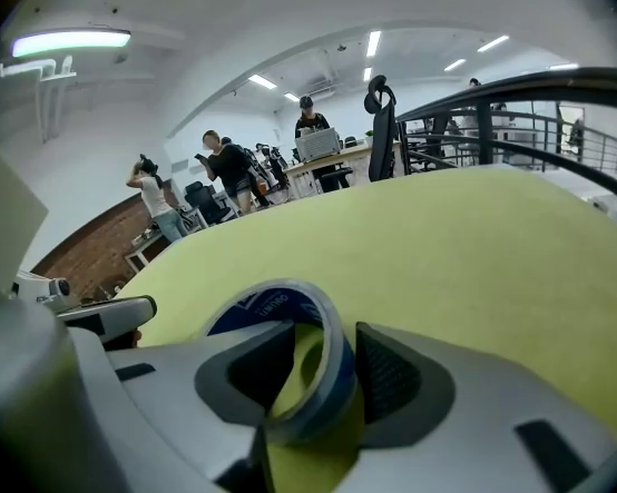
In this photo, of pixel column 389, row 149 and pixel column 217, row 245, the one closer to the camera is pixel column 217, row 245.
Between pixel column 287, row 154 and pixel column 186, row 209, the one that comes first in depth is pixel column 186, row 209.
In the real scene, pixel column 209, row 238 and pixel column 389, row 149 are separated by 0.788m, point to point.
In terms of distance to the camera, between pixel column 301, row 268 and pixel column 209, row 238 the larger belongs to pixel column 209, row 238.
